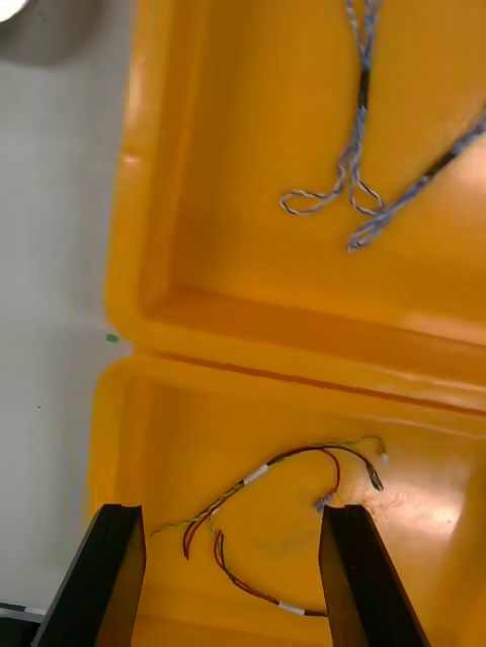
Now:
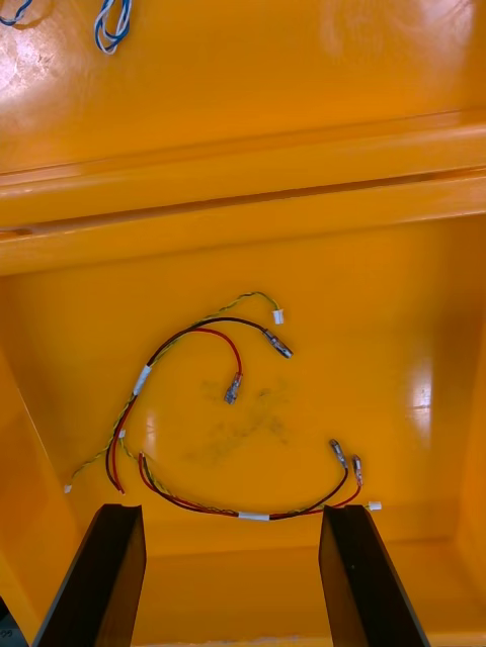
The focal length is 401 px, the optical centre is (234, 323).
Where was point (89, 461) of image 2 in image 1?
[173, 524]
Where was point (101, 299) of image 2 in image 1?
[255, 406]
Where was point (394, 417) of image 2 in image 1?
[436, 556]
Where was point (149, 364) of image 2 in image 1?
[268, 464]
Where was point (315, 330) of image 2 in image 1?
[406, 475]
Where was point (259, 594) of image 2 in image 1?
out of view
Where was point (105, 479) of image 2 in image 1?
[179, 544]
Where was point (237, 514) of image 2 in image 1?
[278, 602]
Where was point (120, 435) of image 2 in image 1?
[213, 512]
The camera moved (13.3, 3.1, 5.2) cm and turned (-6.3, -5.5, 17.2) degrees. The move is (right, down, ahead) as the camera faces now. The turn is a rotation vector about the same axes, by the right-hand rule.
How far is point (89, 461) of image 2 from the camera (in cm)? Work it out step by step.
Same point in image 1: (173, 524)
Lens distortion: small
Corrected for the turn = (173, 524) rotated by (6.3, 5.5, -17.2) degrees = (266, 474)
Disparity in x = 266 - 89 = 177 px
Pixels from centre = 266 - 234 = 32 px
Depth = (focal length * move right - pixels from centre * move ahead) / disparity = (401 * 13.3 - 32 * 5.2) / 177 = (5333.3 - 166.4) / 177 = 5166.9 / 177 = 29.2 cm
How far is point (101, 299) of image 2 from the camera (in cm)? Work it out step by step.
Same point in image 1: (255, 406)
Lens distortion: small
Corrected for the turn = (255, 406) rotated by (6.3, 5.5, -17.2) degrees = (310, 347)
Disparity in x = 310 - 101 = 209 px
Pixels from centre = 310 - 234 = 76 px
Depth = (focal length * move right - pixels from centre * move ahead) / disparity = (401 * 13.3 - 76 * 5.2) / 209 = (5333.3 - 395.2) / 209 = 4938.1 / 209 = 23.6 cm
